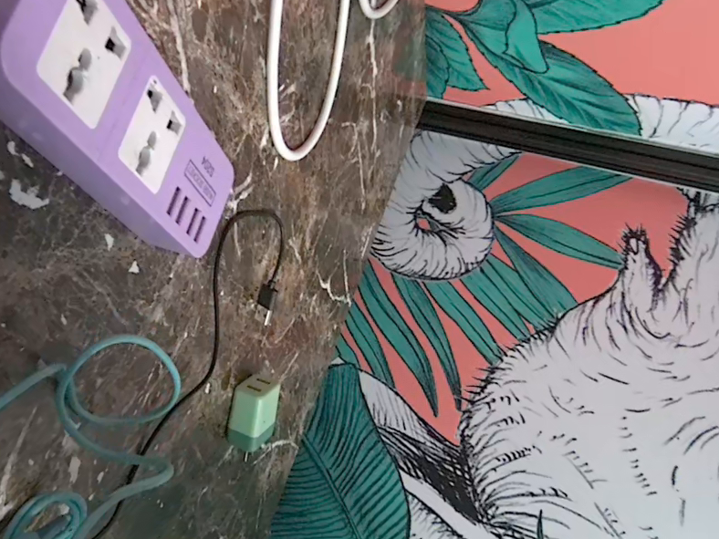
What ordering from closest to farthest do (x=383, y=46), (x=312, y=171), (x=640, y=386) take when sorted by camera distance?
(x=312, y=171), (x=383, y=46), (x=640, y=386)

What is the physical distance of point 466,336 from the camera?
838mm

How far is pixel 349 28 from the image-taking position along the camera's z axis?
0.508 m

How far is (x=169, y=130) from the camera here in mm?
242

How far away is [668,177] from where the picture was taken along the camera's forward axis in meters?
0.886

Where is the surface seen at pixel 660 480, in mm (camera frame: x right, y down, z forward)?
(325, 220, 751)

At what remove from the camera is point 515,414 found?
0.794 metres

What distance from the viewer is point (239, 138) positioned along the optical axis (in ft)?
1.216

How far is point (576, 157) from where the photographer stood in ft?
2.984

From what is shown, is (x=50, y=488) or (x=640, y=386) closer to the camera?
(x=50, y=488)

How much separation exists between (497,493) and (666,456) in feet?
0.614

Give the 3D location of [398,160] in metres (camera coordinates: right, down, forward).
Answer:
(0.043, -0.133, 0.820)

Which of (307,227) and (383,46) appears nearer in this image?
(307,227)

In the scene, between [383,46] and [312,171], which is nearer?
[312,171]

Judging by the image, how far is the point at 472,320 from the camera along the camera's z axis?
0.846m

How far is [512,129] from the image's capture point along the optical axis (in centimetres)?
92.2

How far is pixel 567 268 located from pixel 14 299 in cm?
75.1

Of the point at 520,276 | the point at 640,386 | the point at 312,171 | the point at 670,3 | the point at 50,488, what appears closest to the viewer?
the point at 50,488

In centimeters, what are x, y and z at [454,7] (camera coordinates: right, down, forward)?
(10.7, -29.6, 77.6)

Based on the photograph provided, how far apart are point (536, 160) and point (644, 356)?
0.938 feet

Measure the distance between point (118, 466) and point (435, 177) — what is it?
0.691m

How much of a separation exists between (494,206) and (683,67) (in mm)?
259

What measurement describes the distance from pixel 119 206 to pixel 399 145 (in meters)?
0.582
